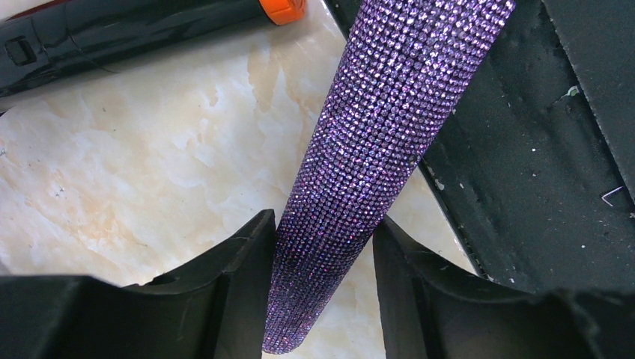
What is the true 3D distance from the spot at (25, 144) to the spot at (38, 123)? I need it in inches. 1.0in
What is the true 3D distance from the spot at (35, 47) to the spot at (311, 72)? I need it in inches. 4.8in
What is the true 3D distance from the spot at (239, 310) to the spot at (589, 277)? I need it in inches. 5.8in
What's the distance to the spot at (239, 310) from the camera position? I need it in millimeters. 84mm
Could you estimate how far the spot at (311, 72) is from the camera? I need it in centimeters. 14.6cm
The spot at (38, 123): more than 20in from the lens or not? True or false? false
